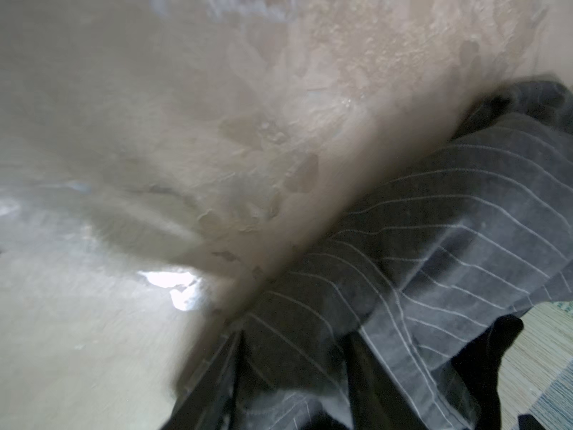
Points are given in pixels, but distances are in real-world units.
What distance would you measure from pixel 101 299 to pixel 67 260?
0.019m

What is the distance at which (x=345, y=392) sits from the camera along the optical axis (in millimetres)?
81

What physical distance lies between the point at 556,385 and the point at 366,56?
0.816 m

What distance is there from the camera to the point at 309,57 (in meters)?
0.089

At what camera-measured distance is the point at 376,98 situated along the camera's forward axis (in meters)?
0.109

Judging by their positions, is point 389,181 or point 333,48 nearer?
point 333,48

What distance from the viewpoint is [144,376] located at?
0.120 metres

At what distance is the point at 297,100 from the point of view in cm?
9.4

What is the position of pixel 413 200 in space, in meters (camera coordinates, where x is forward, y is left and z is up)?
(0.109, -0.059, 0.007)

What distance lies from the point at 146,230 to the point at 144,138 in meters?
0.031

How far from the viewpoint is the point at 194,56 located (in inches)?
2.94

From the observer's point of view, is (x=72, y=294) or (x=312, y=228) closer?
(x=72, y=294)

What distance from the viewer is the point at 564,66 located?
16.7cm

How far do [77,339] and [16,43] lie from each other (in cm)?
9.4

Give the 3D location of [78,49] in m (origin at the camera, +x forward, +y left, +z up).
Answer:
(0.064, 0.054, 0.040)

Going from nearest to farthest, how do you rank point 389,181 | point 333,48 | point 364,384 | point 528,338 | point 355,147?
1. point 364,384
2. point 333,48
3. point 355,147
4. point 389,181
5. point 528,338

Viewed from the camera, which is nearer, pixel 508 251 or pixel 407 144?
pixel 508 251

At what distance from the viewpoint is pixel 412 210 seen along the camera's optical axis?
0.107 m

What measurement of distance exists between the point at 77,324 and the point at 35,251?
0.032 m

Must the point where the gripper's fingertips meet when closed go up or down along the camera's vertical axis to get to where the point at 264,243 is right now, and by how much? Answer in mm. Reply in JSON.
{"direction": "up", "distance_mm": 36}

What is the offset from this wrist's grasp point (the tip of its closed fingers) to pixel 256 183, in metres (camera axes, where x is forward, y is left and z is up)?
(0.006, 0.015, 0.061)

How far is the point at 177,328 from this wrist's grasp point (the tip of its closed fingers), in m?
0.058

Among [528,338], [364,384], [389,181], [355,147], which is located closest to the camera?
[364,384]

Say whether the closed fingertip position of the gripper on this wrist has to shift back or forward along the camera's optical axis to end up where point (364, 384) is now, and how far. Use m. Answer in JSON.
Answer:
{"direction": "back", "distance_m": 0.025}

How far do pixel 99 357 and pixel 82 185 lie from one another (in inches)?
2.83

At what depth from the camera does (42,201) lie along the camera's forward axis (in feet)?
0.245

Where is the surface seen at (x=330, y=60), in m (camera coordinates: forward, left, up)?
(0.093, -0.017, 0.057)
